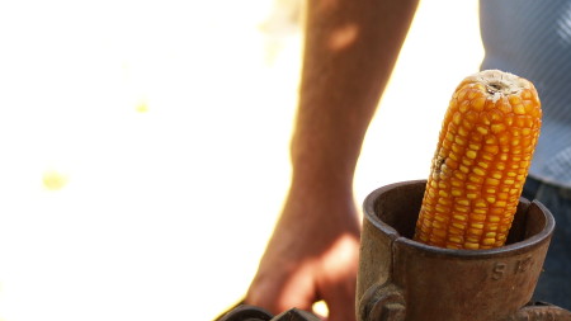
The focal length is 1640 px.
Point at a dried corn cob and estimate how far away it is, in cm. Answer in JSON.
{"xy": [480, 163], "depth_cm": 69.4}
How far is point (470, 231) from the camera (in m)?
0.706
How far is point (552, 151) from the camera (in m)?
1.084
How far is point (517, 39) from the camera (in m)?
1.060
